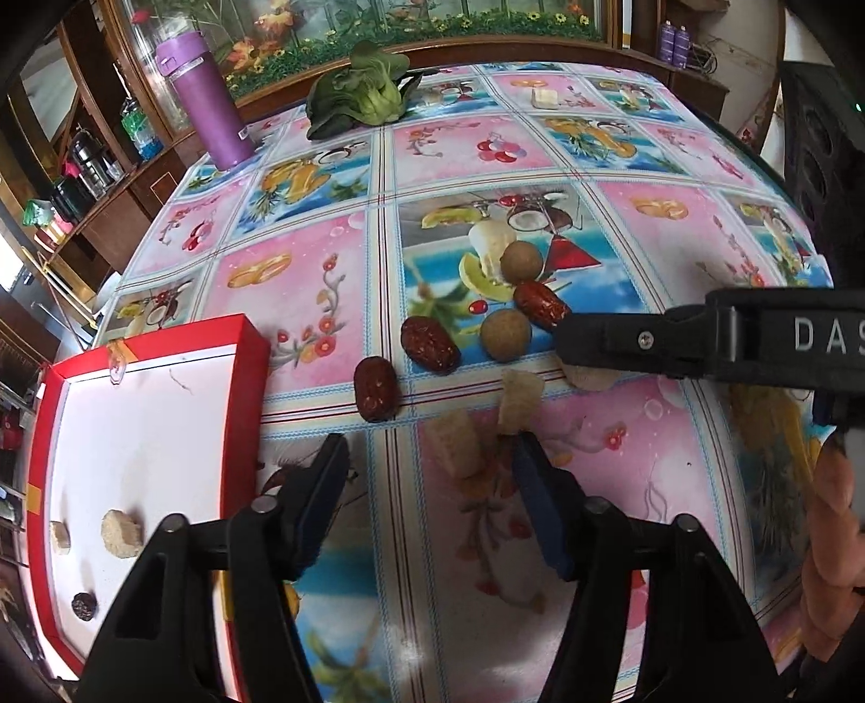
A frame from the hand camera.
from the camera's view, the brown round fruit near column 506, row 330 is, relative to the purple bottle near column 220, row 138, on the right.
Looking at the image, the brown round fruit near column 506, row 330 is positioned relative to the purple bottle in this vertical direction: down.
Moving the dark red date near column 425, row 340 over to the purple bottle requires a horizontal shift in the frame to the left.
the depth move for the dark red date to reach the purple bottle, relative to the camera, is farther
In distance from the camera, the brown round fruit near column 506, row 330 compared with the purple bottle is closer.
The way the dark red date must go, vertically in the frame, to land at the purple bottle is up.
